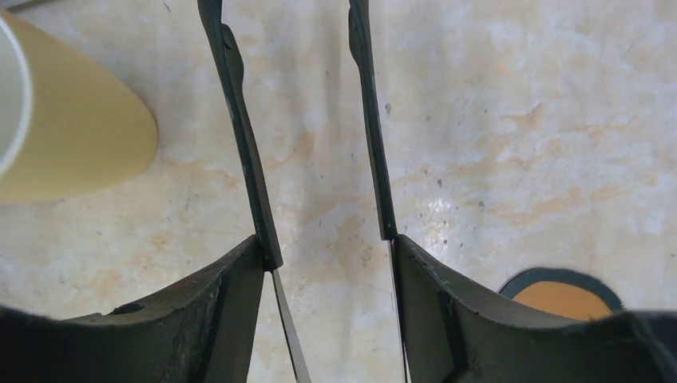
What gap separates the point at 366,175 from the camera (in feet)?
0.714

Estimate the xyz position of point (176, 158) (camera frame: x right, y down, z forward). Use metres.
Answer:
(-0.105, -0.023, 0.223)

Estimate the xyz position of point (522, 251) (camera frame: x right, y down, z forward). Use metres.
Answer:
(0.115, 0.036, 0.214)

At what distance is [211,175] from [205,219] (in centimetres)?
2.9

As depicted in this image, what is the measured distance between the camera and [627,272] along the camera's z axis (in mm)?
212

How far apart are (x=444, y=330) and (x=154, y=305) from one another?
0.066 m

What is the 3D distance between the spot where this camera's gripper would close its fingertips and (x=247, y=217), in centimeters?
9.1

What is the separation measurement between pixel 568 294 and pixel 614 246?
4.1 cm

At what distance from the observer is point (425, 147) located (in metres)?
0.216

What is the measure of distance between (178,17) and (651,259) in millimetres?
335

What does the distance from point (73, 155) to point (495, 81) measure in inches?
9.03

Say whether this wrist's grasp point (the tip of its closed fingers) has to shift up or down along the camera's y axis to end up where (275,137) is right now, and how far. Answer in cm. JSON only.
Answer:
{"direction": "up", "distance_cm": 5.6}

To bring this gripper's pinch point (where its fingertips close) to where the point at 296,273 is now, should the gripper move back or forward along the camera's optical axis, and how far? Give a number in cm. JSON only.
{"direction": "forward", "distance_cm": 7.1}

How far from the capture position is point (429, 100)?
0.215 m

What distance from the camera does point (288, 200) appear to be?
0.220m

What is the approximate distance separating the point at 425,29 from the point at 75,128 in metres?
0.195

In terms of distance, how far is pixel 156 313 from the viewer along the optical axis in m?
0.068

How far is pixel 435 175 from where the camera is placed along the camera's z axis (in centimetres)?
21.6

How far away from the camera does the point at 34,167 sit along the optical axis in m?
0.133

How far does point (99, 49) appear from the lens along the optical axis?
0.224 m

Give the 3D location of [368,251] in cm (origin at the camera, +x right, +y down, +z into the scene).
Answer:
(1.9, 3.7, 21.8)

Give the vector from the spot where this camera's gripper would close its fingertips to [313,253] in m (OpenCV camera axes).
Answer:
(-0.012, 0.017, 0.071)
